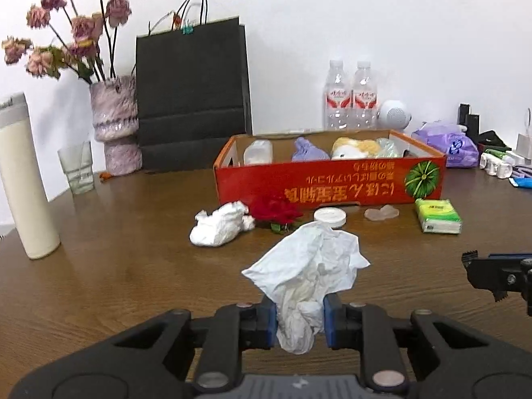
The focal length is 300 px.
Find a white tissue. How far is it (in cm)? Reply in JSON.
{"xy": [217, 228], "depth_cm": 31.7}
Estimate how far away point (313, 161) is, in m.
0.38
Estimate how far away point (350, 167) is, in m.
0.39
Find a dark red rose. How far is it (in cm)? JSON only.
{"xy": [277, 210], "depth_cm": 35.5}
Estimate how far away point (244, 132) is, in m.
0.61
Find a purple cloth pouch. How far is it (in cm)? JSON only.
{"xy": [306, 152], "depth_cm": 51.4}
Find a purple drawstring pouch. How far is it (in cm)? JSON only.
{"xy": [445, 137], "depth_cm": 60.3}
